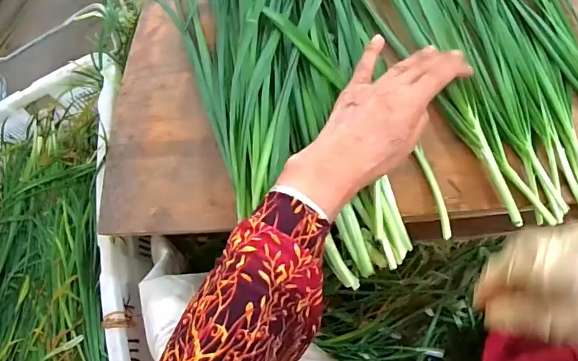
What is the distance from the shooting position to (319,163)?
302mm

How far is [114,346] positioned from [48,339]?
9.20 inches

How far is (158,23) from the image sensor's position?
49.3 centimetres

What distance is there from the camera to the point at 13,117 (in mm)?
762

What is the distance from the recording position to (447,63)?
331 millimetres

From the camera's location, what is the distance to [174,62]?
1.527ft

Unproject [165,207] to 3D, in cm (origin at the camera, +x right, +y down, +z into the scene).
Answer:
(-12.2, 2.6, 41.8)

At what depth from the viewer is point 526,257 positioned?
22.5cm

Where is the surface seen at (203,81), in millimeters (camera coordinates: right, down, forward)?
(-90, -98, 435)

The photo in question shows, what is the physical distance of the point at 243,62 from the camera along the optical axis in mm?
389

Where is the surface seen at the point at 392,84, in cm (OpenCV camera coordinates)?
(7.7, -7.3, 32.1)

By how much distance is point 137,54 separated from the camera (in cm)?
49.2

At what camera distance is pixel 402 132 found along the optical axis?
306 mm
